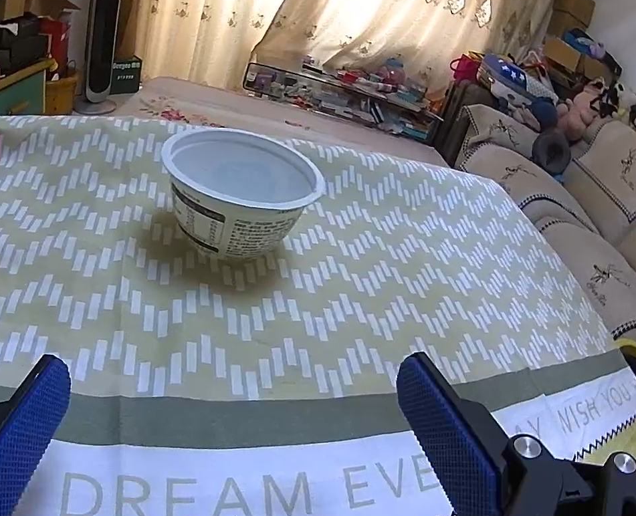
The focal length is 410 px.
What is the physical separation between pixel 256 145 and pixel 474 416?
0.216 meters

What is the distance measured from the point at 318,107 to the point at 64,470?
2469 millimetres

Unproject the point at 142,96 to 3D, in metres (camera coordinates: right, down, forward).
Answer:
(-0.868, -0.838, 1.857)

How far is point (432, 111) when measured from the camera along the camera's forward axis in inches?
100.71

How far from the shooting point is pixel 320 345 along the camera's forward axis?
0.685 ft

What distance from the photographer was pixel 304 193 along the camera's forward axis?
237 mm

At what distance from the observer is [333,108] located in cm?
237.8

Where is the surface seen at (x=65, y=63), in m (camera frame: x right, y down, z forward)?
(-1.296, -1.059, 1.717)

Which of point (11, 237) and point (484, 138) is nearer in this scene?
point (11, 237)

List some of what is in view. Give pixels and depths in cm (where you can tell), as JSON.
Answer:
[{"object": "patterned tablecloth", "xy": [99, 317], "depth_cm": 17.2}, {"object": "white paper bowl", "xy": [243, 190]}]

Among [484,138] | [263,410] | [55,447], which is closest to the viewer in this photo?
[55,447]

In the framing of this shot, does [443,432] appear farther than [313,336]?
No

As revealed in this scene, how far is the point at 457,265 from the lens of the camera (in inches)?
12.61

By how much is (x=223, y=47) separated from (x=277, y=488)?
9.058ft

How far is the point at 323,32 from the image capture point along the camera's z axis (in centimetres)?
246.6

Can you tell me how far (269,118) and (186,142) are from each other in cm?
193.4

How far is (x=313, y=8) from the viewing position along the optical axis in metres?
2.357

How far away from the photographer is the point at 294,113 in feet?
7.248
